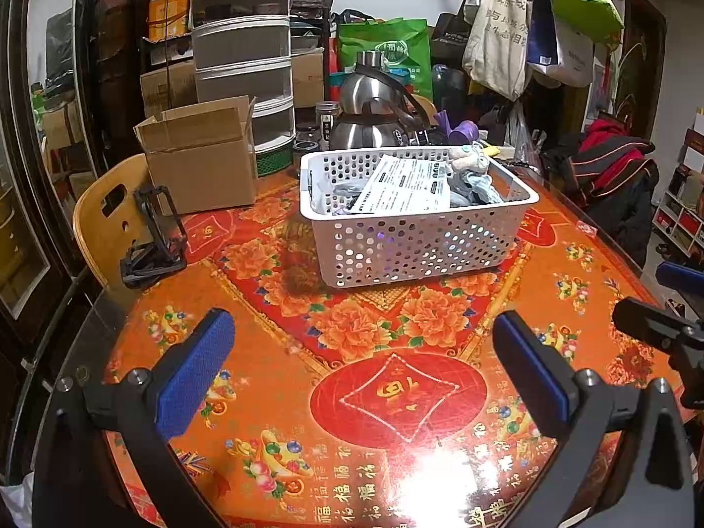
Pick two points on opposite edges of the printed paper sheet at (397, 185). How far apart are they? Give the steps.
Actual size ≈ 11.3 cm
Endpoints: (366, 184), (449, 189)
Size in pixels = √((449 − 366)² + (189 − 184)²) = 83 px
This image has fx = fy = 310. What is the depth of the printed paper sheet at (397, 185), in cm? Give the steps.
Distance from the camera = focal length × actual size / size in pixels = 310 × 11.3 / 83 = 42.2 cm
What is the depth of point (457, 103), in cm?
122.3
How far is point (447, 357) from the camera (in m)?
0.30
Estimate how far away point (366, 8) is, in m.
1.22
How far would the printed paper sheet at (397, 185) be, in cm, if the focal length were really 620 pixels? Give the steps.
Distance from the camera = focal length × actual size / size in pixels = 620 × 11.3 / 83 = 84.4 cm
